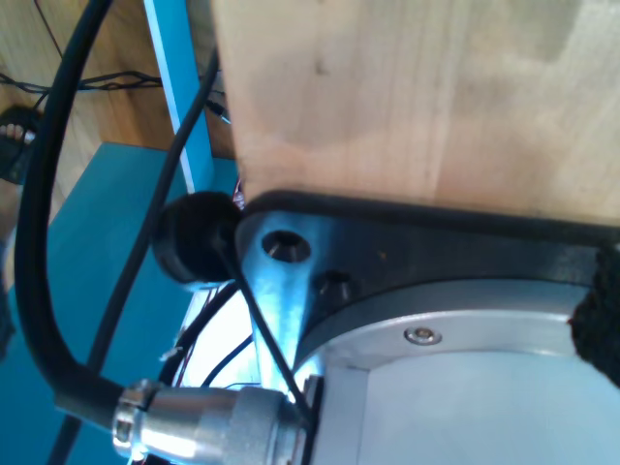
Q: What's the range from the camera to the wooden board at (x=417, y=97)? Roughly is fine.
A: about 11 cm
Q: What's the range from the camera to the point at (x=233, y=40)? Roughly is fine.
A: about 10 cm
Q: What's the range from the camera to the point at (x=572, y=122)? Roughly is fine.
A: about 10 cm
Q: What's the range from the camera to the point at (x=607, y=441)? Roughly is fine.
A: about 12 cm
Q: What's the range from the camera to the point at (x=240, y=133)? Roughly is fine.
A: about 12 cm
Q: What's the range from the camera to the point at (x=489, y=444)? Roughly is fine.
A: about 12 cm
